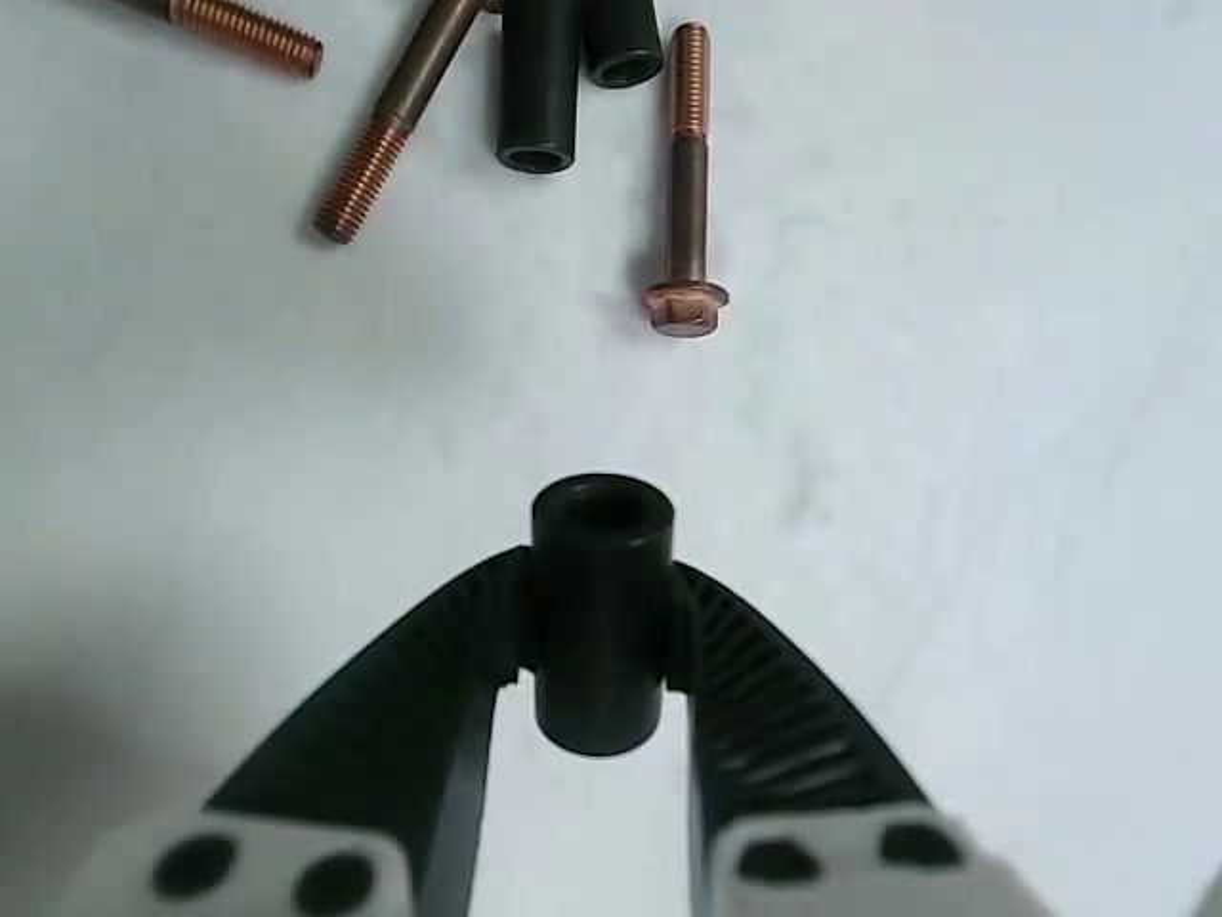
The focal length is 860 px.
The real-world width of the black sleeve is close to 2.1 cm.
